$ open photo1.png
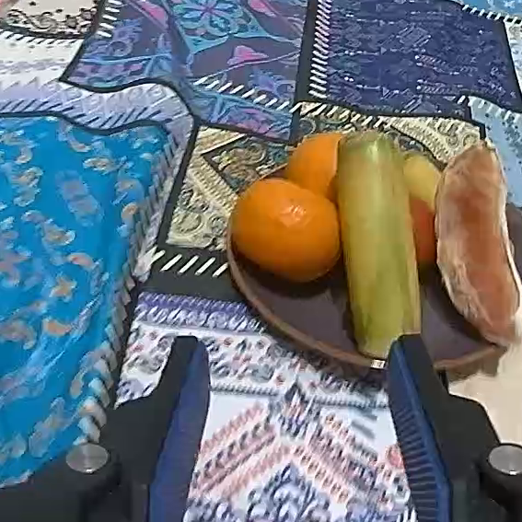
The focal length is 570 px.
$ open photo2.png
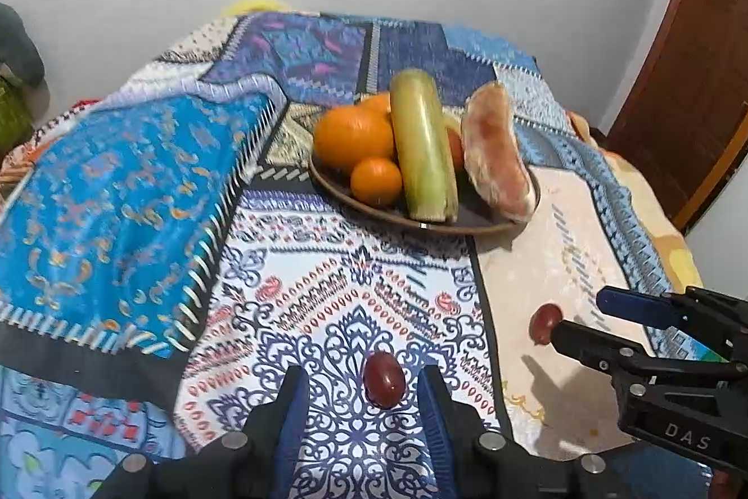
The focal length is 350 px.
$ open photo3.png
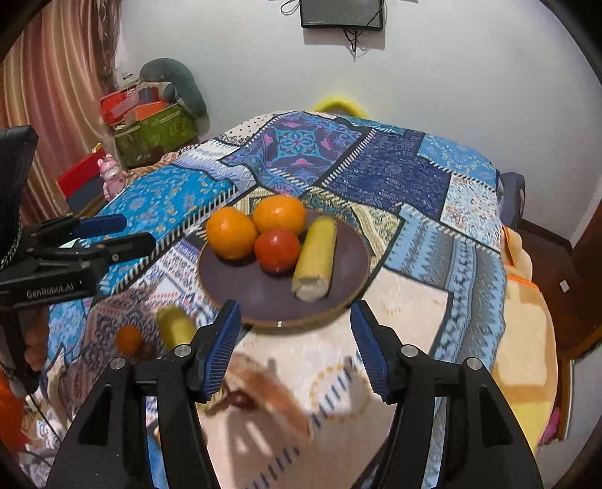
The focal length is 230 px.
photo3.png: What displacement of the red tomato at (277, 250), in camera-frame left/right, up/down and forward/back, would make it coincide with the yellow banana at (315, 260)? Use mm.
Right 37 millimeters, down 9 millimeters and back 10 millimeters
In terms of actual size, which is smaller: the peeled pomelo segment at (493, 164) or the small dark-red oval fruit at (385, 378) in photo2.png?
The small dark-red oval fruit
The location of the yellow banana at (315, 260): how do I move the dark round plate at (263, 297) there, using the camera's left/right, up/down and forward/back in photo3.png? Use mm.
Right 51 millimeters, up 38 millimeters and back 8 millimeters
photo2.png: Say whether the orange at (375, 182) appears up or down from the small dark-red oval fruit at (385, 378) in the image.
Up
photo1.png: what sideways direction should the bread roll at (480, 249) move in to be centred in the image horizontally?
Left
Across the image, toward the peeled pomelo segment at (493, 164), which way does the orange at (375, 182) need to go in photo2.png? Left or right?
Right
